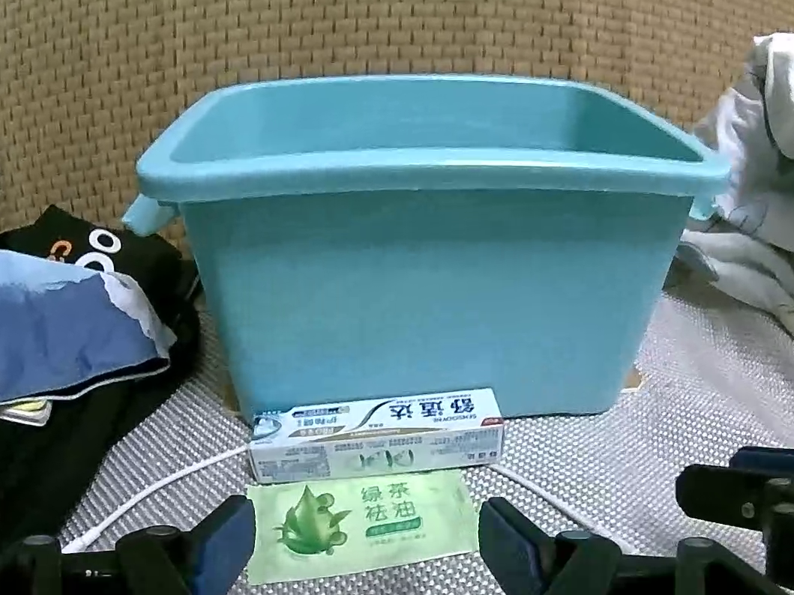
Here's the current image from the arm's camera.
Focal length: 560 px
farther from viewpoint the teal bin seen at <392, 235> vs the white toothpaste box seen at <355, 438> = The white toothpaste box
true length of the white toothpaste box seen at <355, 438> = 5 inches
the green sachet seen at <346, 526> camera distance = 10 inches
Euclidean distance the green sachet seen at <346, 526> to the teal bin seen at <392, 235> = 5 inches
